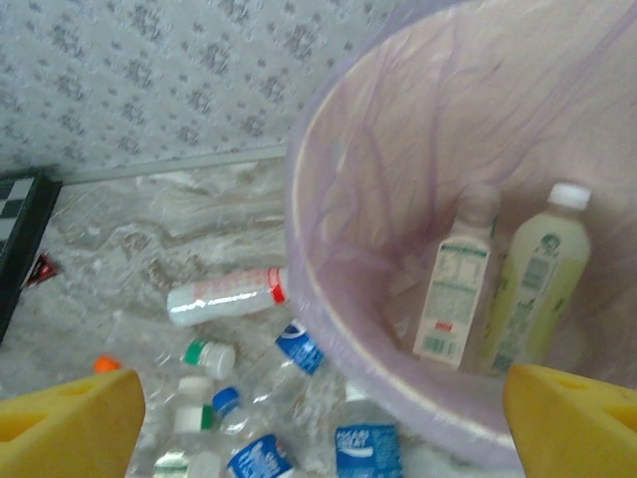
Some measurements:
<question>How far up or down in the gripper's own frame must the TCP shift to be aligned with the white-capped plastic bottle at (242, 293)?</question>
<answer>19.2 cm down.</answer>
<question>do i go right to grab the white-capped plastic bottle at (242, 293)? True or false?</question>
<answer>False.</answer>
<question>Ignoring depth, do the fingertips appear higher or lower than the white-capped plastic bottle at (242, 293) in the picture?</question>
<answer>Lower.</answer>
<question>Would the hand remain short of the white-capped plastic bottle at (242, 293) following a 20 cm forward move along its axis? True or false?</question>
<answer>True.</answer>
